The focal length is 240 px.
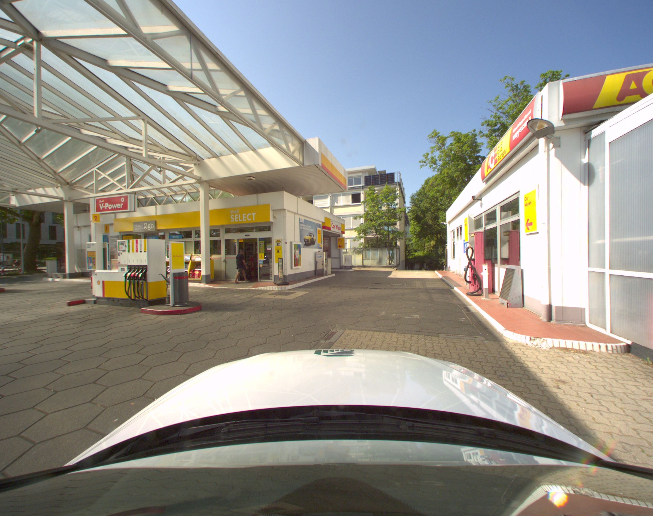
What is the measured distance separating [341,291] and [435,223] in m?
29.6

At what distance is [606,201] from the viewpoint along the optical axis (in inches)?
161

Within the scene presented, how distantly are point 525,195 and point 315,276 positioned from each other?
34.6 ft

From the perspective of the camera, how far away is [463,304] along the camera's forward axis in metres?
6.61

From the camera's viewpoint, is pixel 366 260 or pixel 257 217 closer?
pixel 257 217

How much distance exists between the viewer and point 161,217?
13576 millimetres

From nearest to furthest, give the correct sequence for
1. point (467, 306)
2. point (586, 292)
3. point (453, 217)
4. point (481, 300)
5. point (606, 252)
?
point (606, 252) < point (586, 292) < point (467, 306) < point (481, 300) < point (453, 217)

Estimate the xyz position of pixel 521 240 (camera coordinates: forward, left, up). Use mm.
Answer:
(5866, -4581, 368)

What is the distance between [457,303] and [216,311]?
21.7 feet

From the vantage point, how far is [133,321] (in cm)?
574

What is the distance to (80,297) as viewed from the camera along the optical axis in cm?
811

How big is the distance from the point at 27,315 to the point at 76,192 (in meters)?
13.7

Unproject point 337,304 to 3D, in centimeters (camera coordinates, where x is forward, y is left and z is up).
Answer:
(710, -19, -138)

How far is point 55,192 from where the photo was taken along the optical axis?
50.3ft

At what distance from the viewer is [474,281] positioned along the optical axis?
8109mm

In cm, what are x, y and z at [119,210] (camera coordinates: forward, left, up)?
(739, 641, 136)

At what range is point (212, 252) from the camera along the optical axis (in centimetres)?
1290

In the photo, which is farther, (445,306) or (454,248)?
(454,248)

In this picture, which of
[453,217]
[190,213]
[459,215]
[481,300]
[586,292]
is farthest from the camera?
[453,217]

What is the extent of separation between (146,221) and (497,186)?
55.5 ft

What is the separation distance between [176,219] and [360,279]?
1054 cm

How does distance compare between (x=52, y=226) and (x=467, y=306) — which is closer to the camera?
(x=467, y=306)

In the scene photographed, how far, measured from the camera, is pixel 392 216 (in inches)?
994
